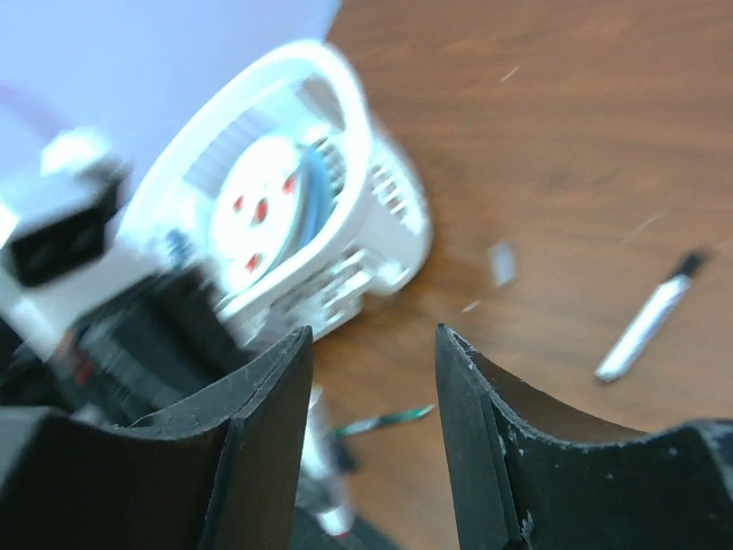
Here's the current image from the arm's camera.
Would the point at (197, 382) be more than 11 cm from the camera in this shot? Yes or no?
yes
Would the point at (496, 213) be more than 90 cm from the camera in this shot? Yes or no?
no
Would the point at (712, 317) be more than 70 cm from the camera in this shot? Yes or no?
no
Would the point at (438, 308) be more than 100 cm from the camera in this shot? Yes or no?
no
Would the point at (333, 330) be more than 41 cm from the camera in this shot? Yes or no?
yes
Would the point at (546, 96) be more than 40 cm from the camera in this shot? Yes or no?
yes
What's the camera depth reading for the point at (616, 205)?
approximately 39.3 cm
